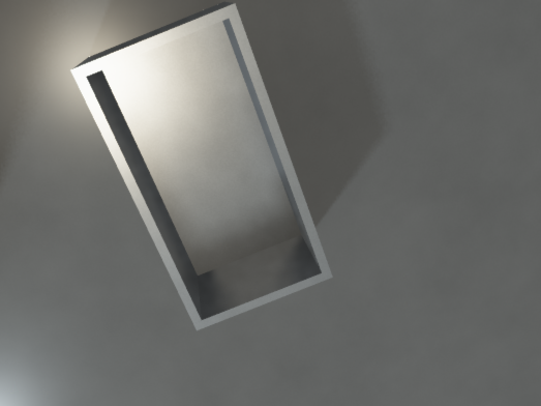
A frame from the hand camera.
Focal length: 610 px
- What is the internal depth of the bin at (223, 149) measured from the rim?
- 53 mm
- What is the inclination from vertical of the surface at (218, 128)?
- 90°
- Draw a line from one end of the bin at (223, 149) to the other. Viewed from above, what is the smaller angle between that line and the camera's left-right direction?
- 70°
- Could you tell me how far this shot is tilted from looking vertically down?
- 20°
